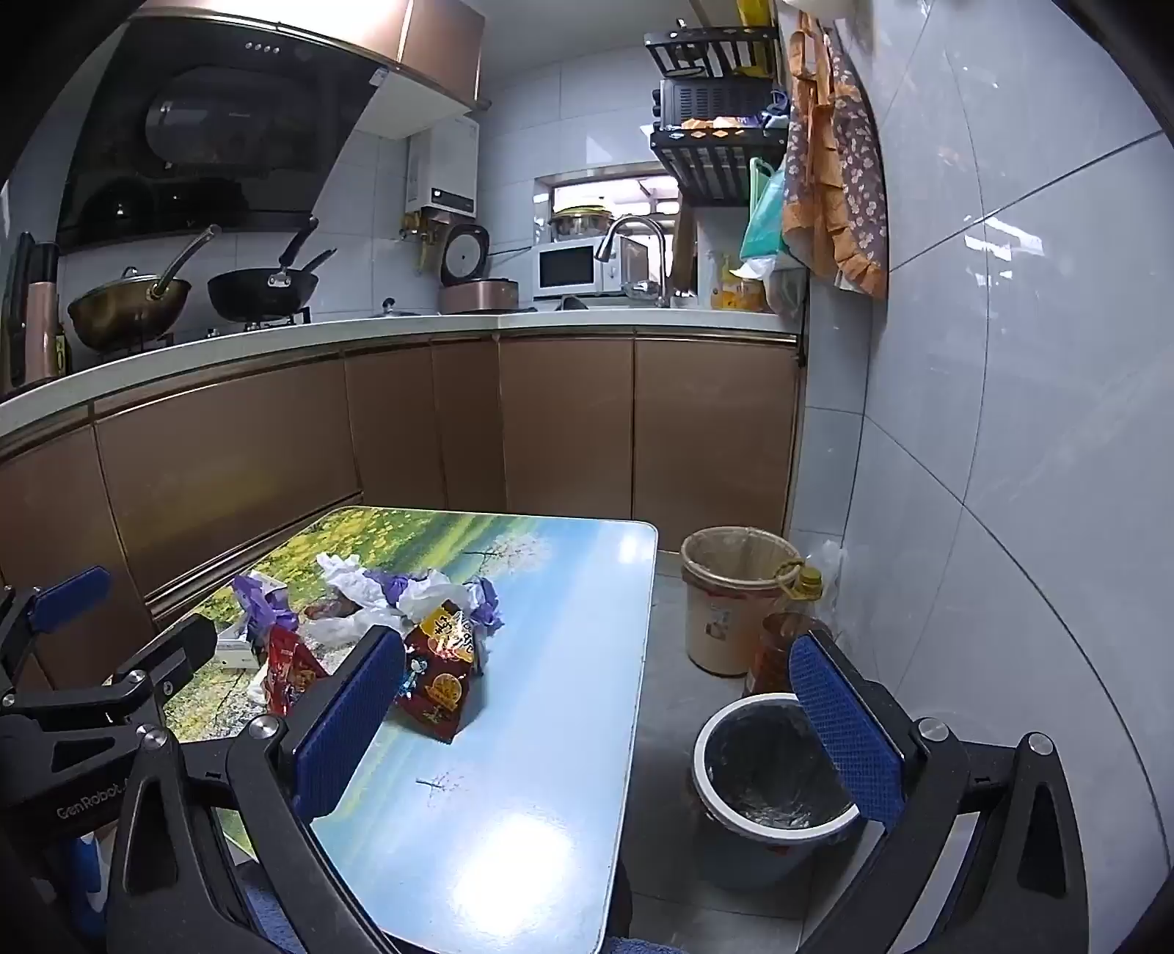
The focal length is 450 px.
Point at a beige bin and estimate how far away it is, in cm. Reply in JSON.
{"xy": [739, 597], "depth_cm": 86.2}
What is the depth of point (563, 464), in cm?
140.5
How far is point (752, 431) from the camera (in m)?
1.161
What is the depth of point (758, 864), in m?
0.509
